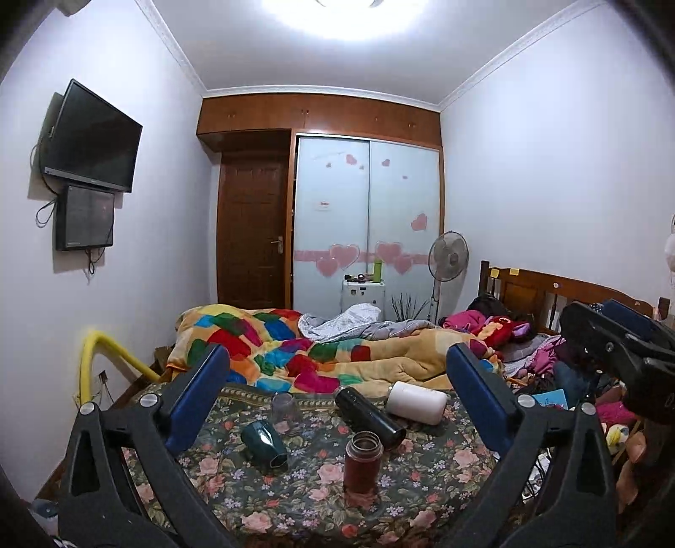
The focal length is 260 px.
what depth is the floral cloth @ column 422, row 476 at 350 mm
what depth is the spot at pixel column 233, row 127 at 2084 mm
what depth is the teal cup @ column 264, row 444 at 382 mm
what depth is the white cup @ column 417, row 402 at 499 mm
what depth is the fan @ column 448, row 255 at 1957 mm
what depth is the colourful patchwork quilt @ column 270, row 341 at 1120 mm
